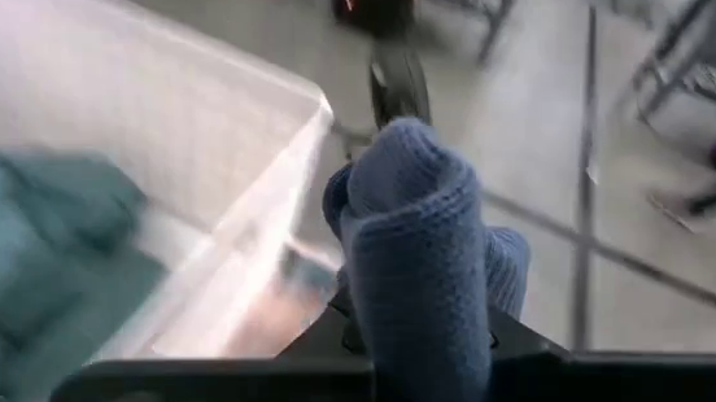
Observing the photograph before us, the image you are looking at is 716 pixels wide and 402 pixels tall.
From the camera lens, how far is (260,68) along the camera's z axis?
313 mm

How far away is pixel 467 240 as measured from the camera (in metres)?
0.061

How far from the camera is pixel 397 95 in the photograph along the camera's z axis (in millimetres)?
1578

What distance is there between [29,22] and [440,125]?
200.1 cm

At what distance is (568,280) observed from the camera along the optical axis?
5.515 feet

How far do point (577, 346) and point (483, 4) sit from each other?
7.160 ft

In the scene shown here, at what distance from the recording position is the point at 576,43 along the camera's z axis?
3424 mm

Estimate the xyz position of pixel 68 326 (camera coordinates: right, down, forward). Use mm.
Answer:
(-211, 91, 307)

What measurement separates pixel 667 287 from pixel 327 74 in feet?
6.370

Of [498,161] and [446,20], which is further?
[446,20]

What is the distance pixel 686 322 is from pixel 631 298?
0.226 metres

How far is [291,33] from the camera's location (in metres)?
2.620

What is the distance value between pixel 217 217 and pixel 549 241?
5.542ft

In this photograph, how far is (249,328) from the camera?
0.402 metres

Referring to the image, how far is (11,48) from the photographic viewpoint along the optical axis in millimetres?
396

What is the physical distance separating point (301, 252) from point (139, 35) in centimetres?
25.2

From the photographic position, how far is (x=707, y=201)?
2.196 m

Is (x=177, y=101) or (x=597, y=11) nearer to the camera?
(x=177, y=101)

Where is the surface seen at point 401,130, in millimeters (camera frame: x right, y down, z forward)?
(8, -13, 75)

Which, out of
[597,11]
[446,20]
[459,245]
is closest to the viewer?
[459,245]

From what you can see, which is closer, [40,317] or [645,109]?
[40,317]

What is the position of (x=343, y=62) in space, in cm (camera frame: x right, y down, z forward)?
(-8.9, -83.2, 251.5)

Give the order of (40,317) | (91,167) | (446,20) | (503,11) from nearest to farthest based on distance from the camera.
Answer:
(40,317), (91,167), (503,11), (446,20)
